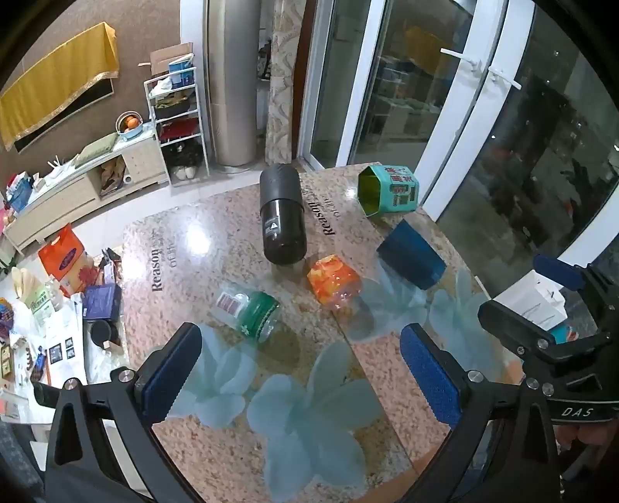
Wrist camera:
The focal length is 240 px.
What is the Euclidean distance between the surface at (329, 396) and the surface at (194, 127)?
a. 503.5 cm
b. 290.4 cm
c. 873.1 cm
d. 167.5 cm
d
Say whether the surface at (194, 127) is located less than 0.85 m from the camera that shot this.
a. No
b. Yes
a
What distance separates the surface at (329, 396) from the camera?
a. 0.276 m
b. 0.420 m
a
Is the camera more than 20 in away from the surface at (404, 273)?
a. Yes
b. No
b
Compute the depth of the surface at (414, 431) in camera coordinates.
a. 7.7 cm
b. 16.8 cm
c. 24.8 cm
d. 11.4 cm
c
